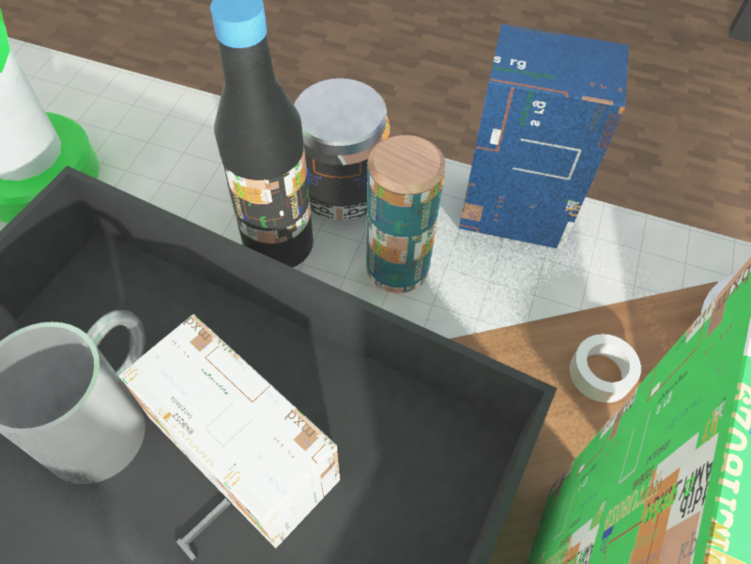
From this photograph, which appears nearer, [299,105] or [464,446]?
[464,446]

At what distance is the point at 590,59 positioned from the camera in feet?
1.53

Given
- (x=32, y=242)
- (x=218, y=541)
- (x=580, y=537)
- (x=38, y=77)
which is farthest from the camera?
(x=38, y=77)

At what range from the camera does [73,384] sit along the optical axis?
0.48 metres

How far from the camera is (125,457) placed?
463mm

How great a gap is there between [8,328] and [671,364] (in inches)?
18.86

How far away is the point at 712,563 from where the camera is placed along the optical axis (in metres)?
0.17

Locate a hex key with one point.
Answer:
(198, 529)

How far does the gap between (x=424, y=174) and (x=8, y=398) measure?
303 millimetres

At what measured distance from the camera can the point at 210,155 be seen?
631 millimetres

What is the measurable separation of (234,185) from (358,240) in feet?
0.45

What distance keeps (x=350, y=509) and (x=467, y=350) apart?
0.442ft

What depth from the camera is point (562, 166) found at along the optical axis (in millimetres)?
499

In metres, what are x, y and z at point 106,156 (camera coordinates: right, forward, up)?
(-0.251, 0.628, 0.117)

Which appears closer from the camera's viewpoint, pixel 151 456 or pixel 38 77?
pixel 151 456

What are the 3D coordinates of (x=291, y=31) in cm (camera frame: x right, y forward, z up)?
(-22.7, 181.9, 67.6)

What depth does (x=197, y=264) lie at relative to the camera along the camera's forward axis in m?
0.54

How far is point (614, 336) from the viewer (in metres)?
0.52
